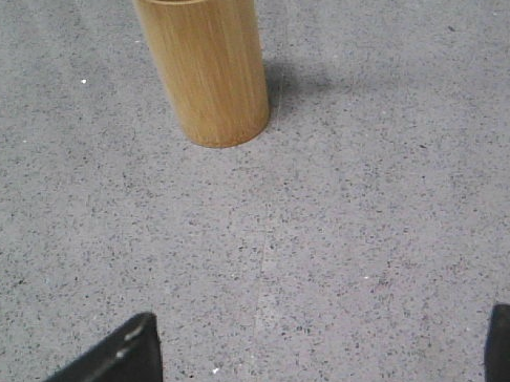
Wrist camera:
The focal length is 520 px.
what's the in-plane offset to the bamboo holder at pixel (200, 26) from the tool tip's line
Give it in centimetres. Round it. Count left and down as positive.

(9, -6)

Along the gripper's pointing direction, would the bamboo holder lie beyond a 10 cm advance?

Yes

